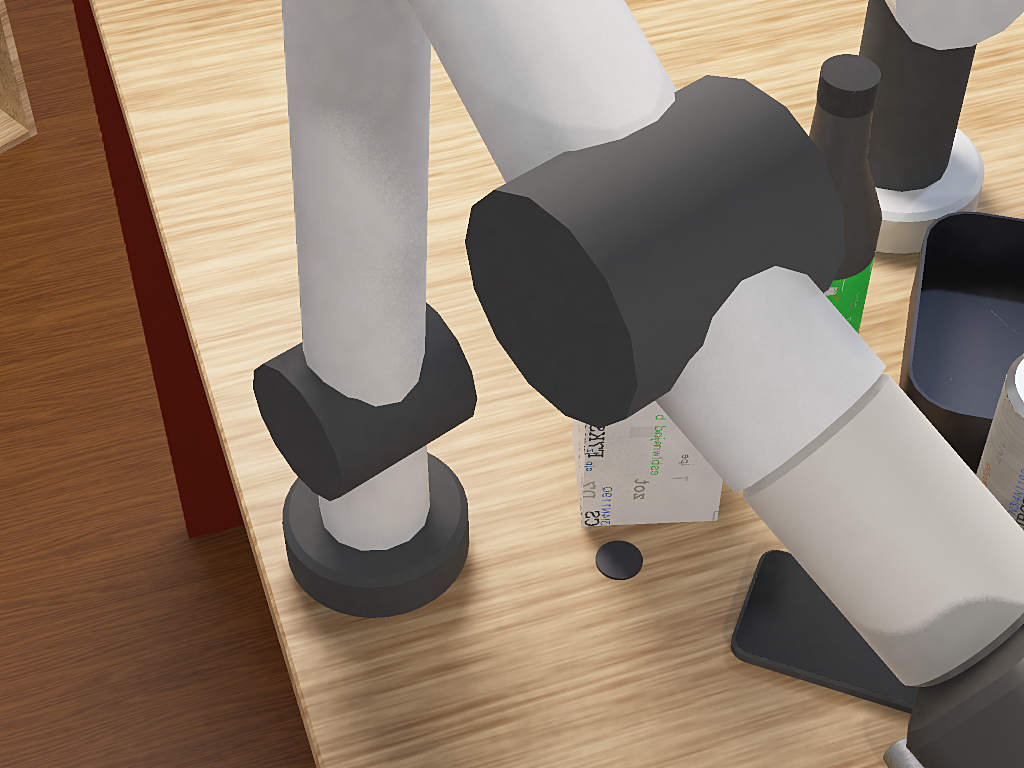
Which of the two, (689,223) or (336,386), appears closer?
(689,223)

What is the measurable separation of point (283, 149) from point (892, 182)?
405 millimetres

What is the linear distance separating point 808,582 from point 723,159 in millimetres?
492

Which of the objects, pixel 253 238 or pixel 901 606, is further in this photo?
pixel 253 238

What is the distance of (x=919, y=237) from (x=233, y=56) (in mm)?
503

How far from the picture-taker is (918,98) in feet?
3.502

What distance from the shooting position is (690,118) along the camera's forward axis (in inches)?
19.97

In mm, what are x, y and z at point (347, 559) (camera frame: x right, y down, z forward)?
(-86, 92, 925)

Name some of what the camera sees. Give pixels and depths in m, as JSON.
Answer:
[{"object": "coin", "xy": [619, 560], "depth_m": 0.966}]

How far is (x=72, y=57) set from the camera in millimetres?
2541

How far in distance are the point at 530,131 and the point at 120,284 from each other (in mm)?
1781

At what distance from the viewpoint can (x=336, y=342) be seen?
2.659ft

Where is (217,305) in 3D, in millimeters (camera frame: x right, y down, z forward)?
(-183, -49, 1101)

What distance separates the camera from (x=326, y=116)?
0.704 m

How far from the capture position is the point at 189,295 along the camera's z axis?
43.60 inches

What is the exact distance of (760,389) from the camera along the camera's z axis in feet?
1.626

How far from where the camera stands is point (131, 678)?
6.010ft

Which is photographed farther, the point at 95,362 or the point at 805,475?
the point at 95,362
